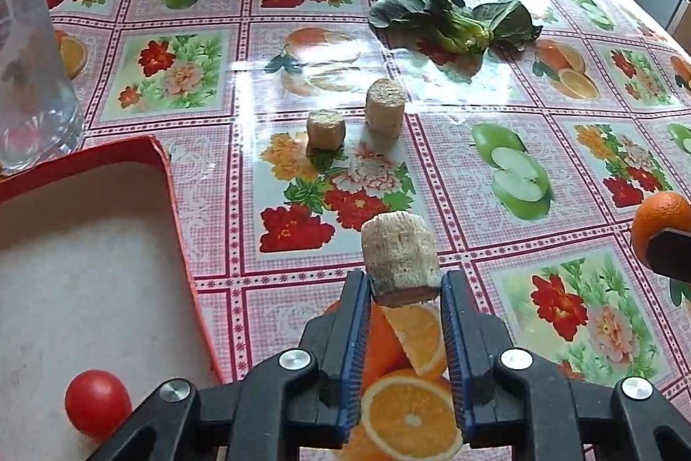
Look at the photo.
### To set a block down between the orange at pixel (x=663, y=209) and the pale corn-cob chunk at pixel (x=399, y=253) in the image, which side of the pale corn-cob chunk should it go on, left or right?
Right.

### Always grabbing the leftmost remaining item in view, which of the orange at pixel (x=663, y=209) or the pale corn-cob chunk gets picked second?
The orange.

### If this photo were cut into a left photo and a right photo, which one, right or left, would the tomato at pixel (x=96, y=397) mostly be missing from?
Right.

